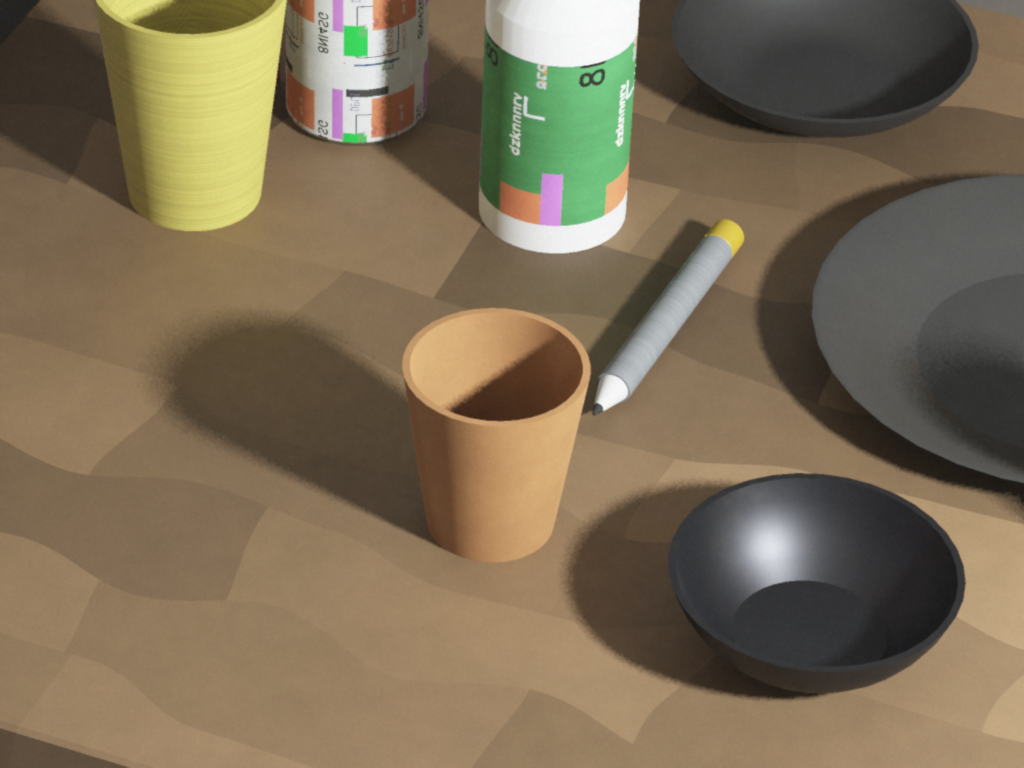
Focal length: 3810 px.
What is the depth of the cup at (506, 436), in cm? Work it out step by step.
Real span ≈ 10.2 cm
Opposite edges: (486, 308), (526, 555)
Span in pixels = sqrt((526 - 486)^2 + (555 - 308)^2) = 250 px
Distance from the camera = focal length * real span / span in pixels = 3810 * 10.2 / 250 = 155.4 cm
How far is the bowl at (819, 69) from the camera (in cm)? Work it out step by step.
Real span ≈ 13.3 cm
Opposite edges: (689, 69), (972, 69)
Span in pixels = 972 - 689 = 283 px
Distance from the camera = focal length * real span / span in pixels = 3810 * 13.3 / 283 = 179.1 cm
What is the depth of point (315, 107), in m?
1.759
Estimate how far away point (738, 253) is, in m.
1.717
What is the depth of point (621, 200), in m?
1.718
